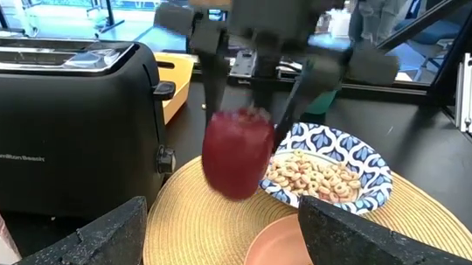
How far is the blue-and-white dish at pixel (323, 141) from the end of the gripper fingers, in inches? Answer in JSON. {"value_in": 14.4}
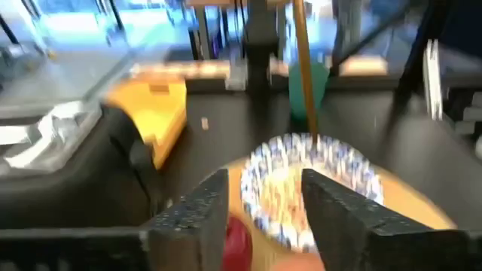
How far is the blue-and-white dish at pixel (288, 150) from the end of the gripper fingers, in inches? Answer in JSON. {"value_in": 11.3}
